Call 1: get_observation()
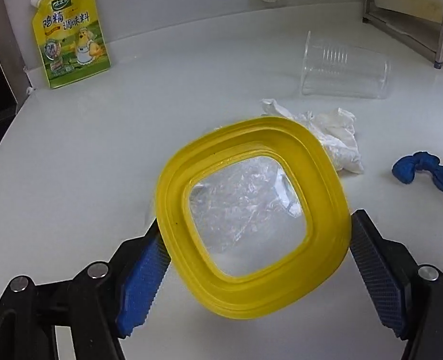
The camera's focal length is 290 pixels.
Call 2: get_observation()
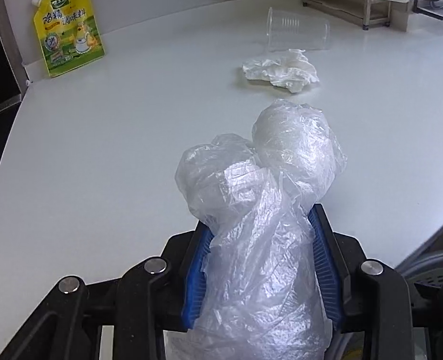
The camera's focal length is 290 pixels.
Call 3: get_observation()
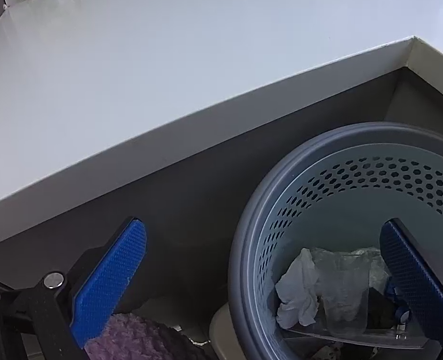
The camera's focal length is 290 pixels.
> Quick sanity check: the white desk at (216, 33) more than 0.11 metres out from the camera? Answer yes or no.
yes
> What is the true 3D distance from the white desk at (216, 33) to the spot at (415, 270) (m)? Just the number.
0.224
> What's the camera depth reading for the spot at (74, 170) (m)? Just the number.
0.162
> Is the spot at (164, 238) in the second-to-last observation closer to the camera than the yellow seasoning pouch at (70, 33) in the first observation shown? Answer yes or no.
yes
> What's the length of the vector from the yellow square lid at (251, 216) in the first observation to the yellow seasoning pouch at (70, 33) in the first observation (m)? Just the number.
0.430
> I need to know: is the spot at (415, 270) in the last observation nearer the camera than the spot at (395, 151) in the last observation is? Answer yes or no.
yes
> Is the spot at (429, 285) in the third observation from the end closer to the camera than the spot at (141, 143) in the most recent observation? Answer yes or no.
yes
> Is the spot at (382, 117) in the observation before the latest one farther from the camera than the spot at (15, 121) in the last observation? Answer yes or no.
yes
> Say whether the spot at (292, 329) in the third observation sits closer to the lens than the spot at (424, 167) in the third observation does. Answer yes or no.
no
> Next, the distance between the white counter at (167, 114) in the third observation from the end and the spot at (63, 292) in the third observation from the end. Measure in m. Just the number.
0.269
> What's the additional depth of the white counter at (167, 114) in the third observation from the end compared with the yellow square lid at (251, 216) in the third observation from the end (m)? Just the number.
0.116
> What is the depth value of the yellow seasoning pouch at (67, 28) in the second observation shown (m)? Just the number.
0.457
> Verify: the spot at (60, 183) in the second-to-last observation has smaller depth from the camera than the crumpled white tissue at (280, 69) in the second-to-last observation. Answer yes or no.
yes
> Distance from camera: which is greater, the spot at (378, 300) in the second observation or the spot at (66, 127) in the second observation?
spot at (66, 127) in the second observation
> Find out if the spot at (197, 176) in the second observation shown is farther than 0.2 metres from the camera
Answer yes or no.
no
